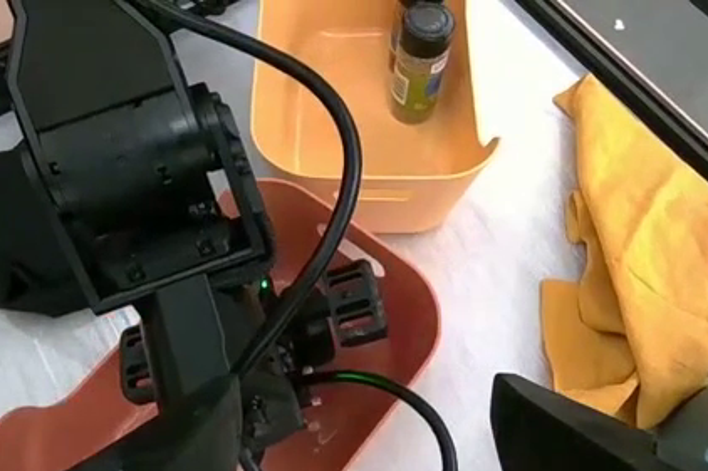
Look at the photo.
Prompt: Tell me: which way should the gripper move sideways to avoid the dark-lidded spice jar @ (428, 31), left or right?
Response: left

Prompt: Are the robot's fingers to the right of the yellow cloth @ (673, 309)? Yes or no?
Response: no

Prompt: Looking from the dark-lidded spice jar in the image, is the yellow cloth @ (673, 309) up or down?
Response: down

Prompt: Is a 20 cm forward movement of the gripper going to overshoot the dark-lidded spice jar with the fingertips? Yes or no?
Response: no

